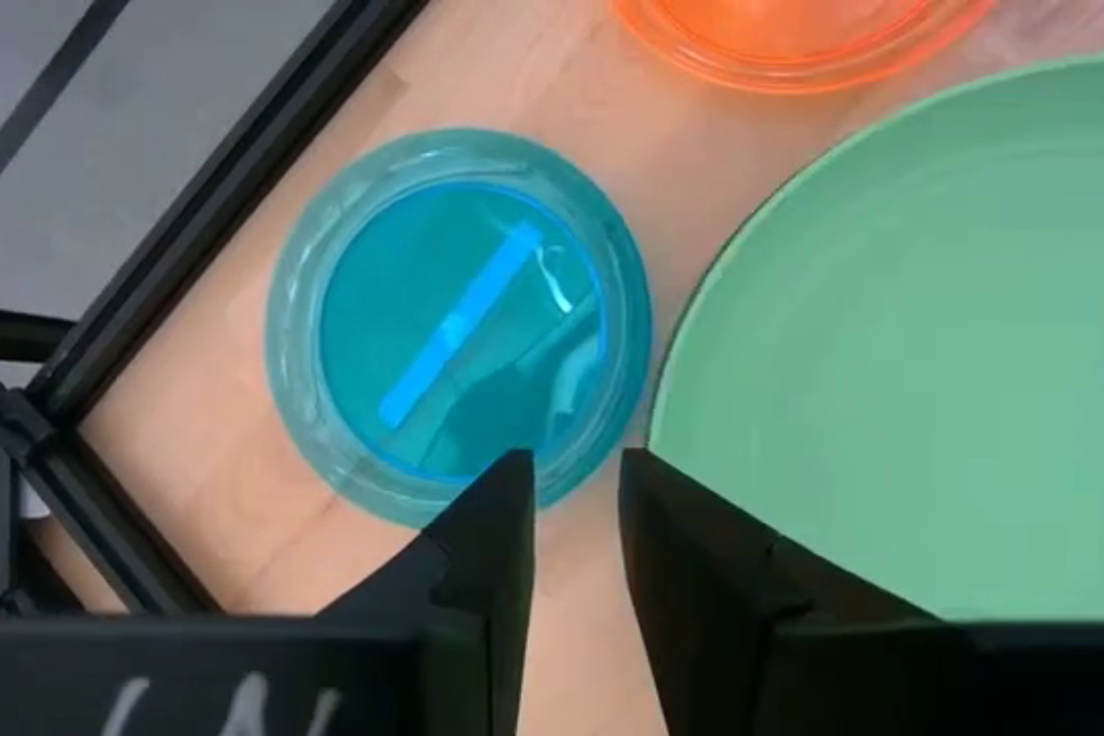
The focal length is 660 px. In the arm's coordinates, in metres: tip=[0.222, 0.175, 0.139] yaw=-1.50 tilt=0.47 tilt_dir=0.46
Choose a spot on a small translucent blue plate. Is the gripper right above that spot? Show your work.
Small translucent blue plate: pixel (458, 317)
Spot straight below the gripper: (616, 457)
Error right in the picture ≈ -0.062 m
Error up in the picture ≈ 0.057 m
Picture right, in the arm's axes = (cos(yaw), sin(yaw)) = (cos(-1.50), sin(-1.50)) = (0.071, -0.997)
Picture up, in the arm's axes = (-sin(yaw), cos(yaw)) = (0.997, 0.071)
Move = error right × picture right + error up × picture up = -0.062 × (0.071, -0.997) + 0.057 × (0.997, 0.071) = (0.052, 0.066) m
New position = tip + move = (0.222, 0.175) + (0.052, 0.066) = (0.274, 0.241) m
Length of the move = √(0.052² + 0.066²) = 0.084 m
Lined up (within 0.02 m)? 0.084 ≥ 0.02, so no
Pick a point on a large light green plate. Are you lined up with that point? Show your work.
Large light green plate: pixel (918, 350)
Spot straight below the gripper: (616, 457)
Error right in the picture ≈ 0.104 m
Error up in the picture ≈ 0.037 m
Picture right, in the arm's axes = (cos(yaw), sin(yaw)) = (cos(-1.50), sin(-1.50)) = (0.071, -0.997)
Picture up, in the arm's axes = (-sin(yaw), cos(yaw)) = (0.997, 0.071)
Move = error right × picture right + error up × picture up = 0.104 × (0.071, -0.997) + 0.037 × (0.997, 0.071) = (0.044, -0.101) m
New position = tip + move = (0.222, 0.175) + (0.044, -0.101) = (0.266, 0.074) m
Length of the move = √(0.044² + (-0.101)²) = 0.110 m
Lined up (within 0.02 m)? 0.110 ≥ 0.02, so no
